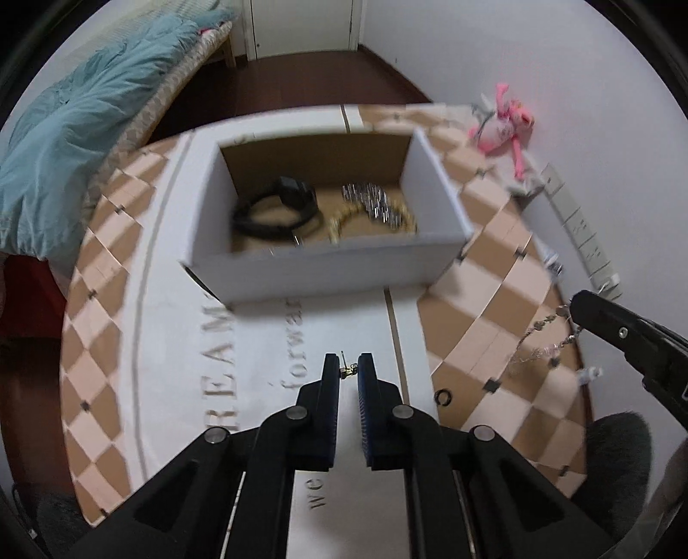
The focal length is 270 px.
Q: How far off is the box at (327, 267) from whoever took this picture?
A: 6.5 in
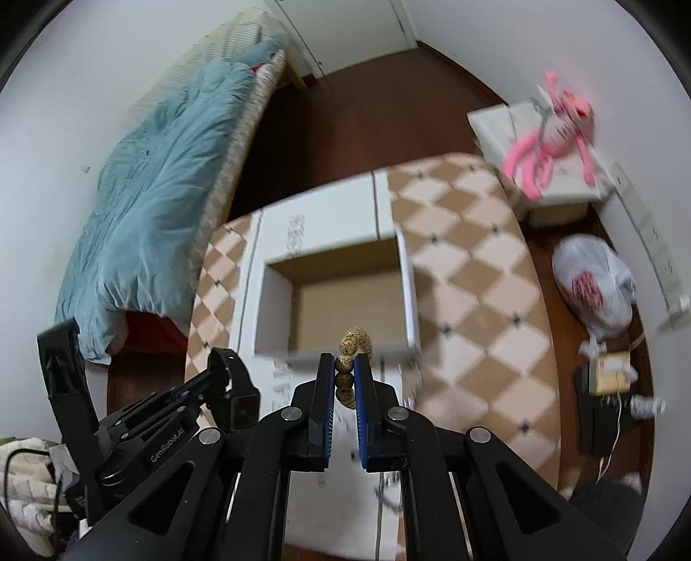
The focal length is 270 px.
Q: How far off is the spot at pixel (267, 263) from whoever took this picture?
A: 13.1 in
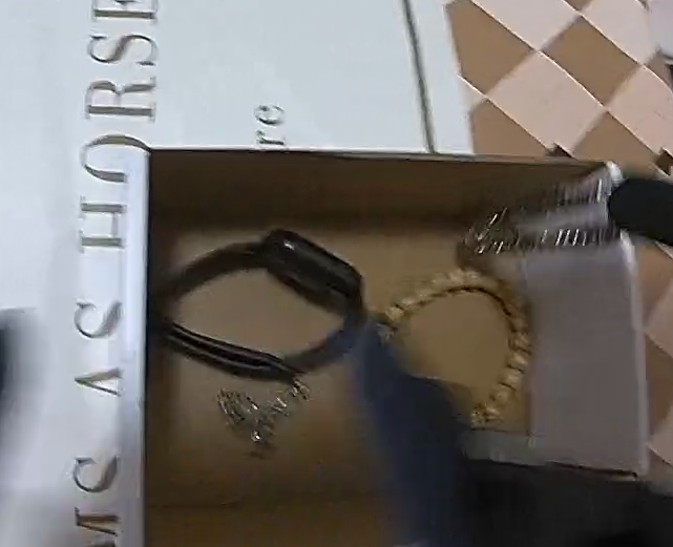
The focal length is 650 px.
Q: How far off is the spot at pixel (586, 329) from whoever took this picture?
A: 9.9 in
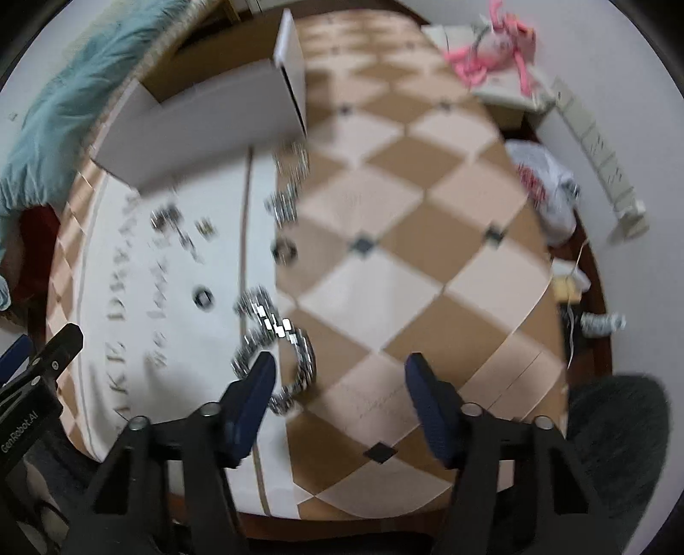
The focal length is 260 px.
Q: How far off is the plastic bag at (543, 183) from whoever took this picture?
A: 15.9 in
